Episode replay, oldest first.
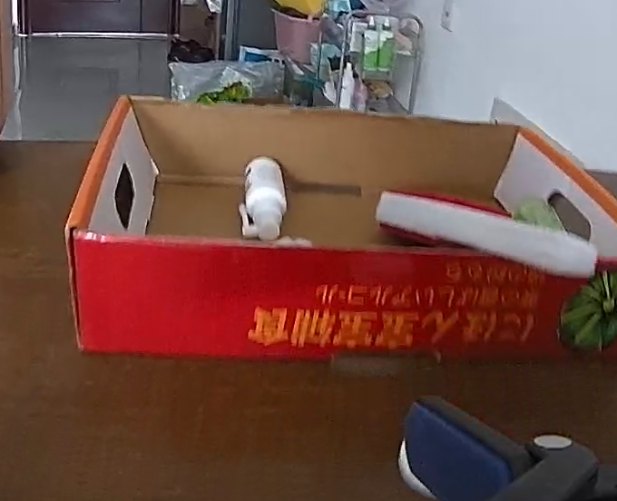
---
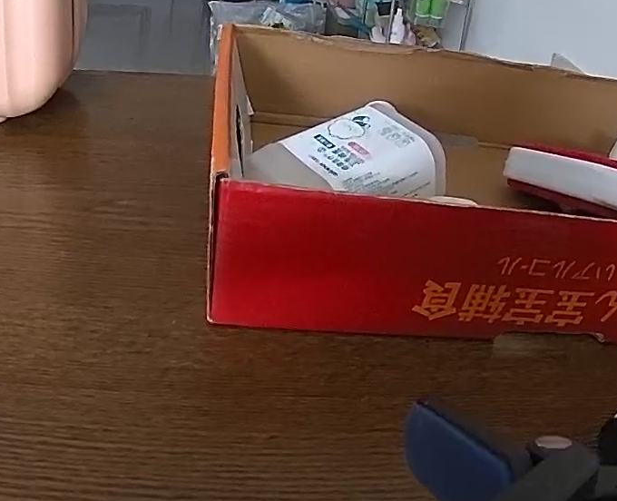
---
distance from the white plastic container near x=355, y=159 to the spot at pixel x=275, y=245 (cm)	7.9
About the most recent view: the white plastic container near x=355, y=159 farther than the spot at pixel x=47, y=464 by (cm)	10.6
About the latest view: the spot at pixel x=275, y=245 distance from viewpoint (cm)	26.1
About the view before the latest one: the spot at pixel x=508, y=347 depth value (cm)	36.5
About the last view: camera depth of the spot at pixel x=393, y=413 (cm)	25.9
